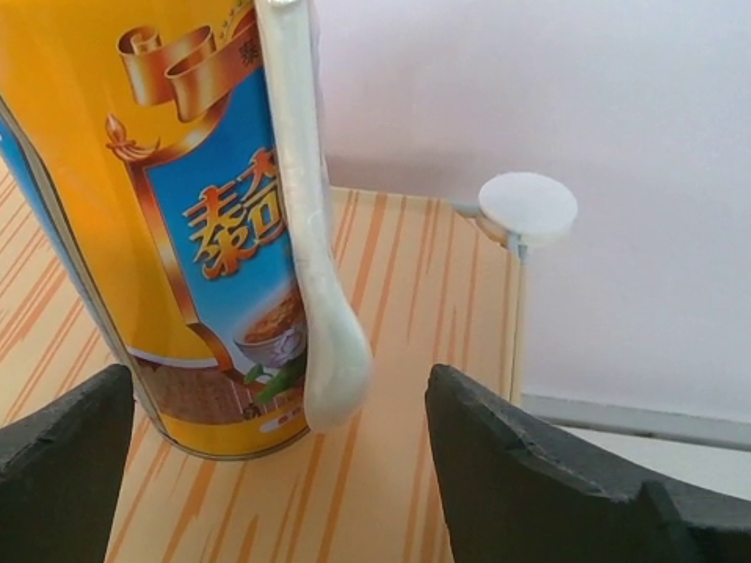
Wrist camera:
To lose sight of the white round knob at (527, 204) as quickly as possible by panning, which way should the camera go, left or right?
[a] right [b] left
b
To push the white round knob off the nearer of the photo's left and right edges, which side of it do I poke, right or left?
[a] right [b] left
b
